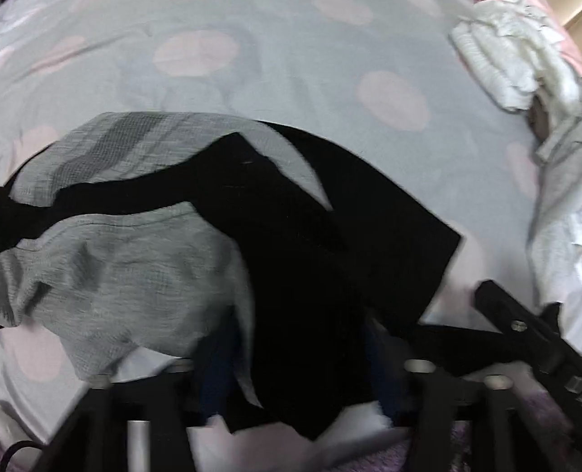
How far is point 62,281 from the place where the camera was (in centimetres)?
9.1

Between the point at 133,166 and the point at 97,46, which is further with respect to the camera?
the point at 97,46

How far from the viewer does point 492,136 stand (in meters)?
0.22

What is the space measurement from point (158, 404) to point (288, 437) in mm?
129

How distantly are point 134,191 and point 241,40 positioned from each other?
0.574 feet

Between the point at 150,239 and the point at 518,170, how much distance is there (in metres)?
0.33

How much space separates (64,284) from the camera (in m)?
0.09

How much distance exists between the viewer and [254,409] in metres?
0.14

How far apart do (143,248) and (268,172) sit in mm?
60

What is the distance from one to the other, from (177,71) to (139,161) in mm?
119

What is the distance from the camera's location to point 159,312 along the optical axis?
0.10 metres

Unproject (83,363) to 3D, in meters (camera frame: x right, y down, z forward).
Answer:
(-0.109, 0.065, 0.105)

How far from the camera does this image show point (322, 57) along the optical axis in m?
0.20

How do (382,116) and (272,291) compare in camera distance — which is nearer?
(272,291)

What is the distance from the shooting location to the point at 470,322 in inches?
6.78

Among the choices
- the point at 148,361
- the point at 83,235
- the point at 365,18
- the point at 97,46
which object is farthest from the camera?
the point at 365,18

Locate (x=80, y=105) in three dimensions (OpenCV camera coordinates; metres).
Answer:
(-0.172, -0.108, 0.163)

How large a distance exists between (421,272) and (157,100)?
223 millimetres

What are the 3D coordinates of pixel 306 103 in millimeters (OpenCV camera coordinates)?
(11, -97, 190)

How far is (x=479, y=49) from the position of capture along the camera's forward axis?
22.6cm

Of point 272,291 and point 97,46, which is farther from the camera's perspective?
point 97,46

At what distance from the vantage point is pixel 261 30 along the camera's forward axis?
20.4 centimetres

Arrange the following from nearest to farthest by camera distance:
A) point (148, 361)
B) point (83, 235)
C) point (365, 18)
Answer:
point (83, 235), point (148, 361), point (365, 18)
